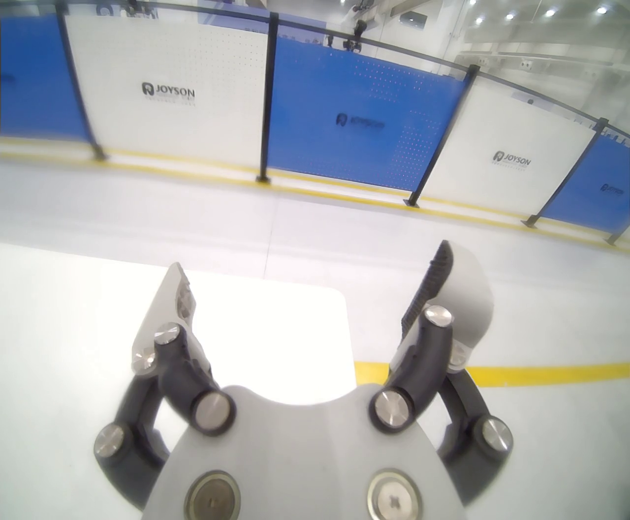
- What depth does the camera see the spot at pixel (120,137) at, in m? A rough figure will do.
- 1.88 m
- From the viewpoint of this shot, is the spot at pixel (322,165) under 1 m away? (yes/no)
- no
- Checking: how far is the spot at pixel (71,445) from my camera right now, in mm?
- 241 mm
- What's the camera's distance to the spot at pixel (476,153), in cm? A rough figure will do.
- 203 cm
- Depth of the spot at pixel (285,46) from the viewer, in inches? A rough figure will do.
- 60 in
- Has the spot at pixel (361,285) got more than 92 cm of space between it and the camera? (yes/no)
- yes
